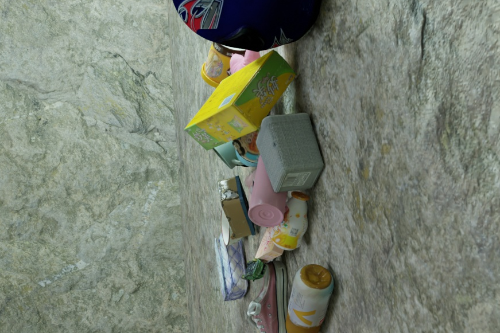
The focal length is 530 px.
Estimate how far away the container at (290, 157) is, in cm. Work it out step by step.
Opposite edges: (290, 114), (290, 191)
Actual span parallel to the image plane ≈ 13.8 cm
Span in pixels = 191 − 114 = 77 px
Distance from the camera = focal length × actual span / span in pixels = 530 × 13.8 / 77 = 95.0 cm
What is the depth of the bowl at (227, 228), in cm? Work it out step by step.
Opposite edges: (221, 212), (239, 239)
Actual span parallel to the image plane ≈ 9.3 cm
Span in pixels = √((239 − 221)² + (239 − 212)²) = 32 px
Distance from the camera = focal length × actual span / span in pixels = 530 × 9.3 / 32 = 154.0 cm
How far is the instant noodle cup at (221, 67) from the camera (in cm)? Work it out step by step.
Opposite edges: (230, 48), (206, 83)
Actual span parallel to the image plane ≈ 10.7 cm
Span in pixels = √((230 − 206)² + (83 − 48)²) = 42 px
Distance from the camera = focal length × actual span / span in pixels = 530 × 10.7 / 42 = 135.0 cm
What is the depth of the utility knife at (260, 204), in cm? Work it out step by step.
Opposite edges: (261, 174), (261, 226)
Actual span parallel to the image plane ≈ 10.9 cm
Span in pixels = 226 − 174 = 52 px
Distance from the camera = focal length × actual span / span in pixels = 530 × 10.9 / 52 = 111.1 cm
